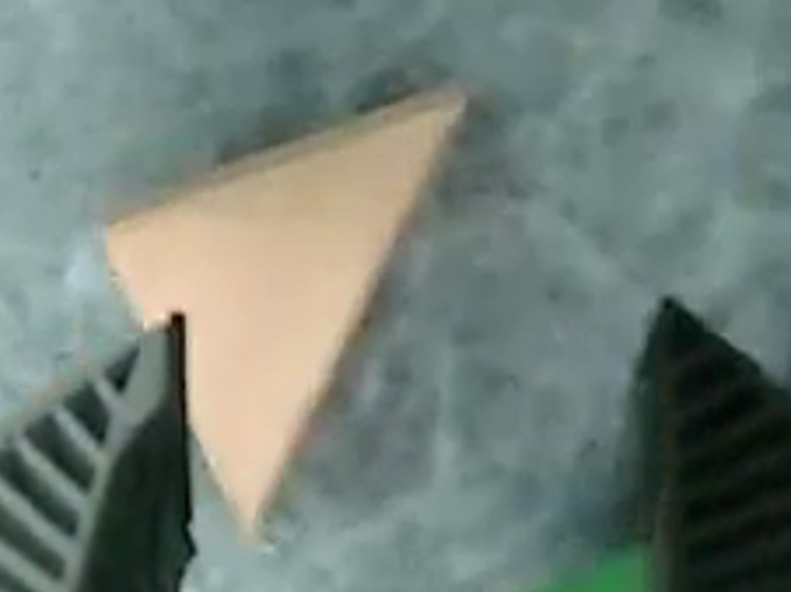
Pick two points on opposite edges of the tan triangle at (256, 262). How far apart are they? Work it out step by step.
Physical size ≈ 2.3 cm
Edge pixels: (146, 208), (365, 317)
Size in the image = √((365 - 146)² + (317 - 208)²) = 245 px
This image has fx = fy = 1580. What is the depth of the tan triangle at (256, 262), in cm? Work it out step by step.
Distance = focal length × physical size / size in the image = 1580 × 2.3 / 245 = 14.8 cm
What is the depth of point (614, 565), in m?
0.146
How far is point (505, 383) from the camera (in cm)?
15.4
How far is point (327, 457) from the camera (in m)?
0.157
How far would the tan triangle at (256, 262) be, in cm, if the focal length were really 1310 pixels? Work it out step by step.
Distance = focal length × physical size / size in the image = 1310 × 2.3 / 245 = 12.3 cm
